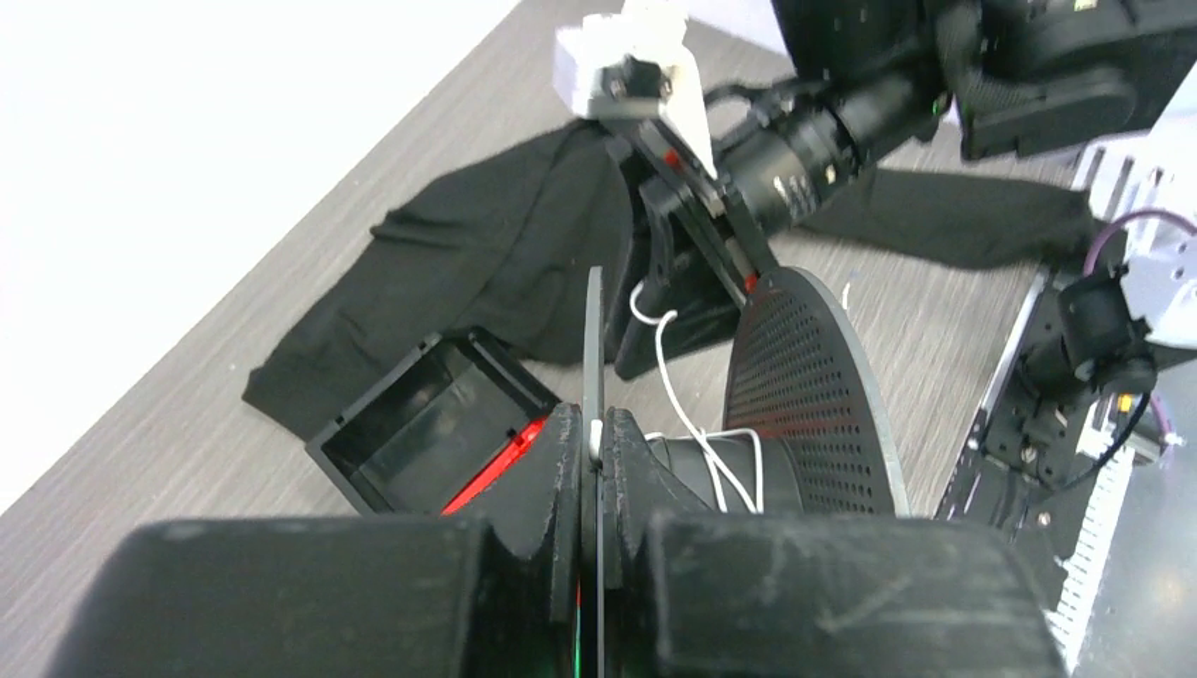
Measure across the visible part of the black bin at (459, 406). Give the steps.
True span ~ 18.0 cm
Edges: (351, 503), (515, 360)
Span in the image = sqrt((515 - 351)**2 + (503 - 360)**2) = 218 px
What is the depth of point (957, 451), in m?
0.546
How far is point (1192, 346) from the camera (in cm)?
43.0
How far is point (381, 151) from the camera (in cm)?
71.7
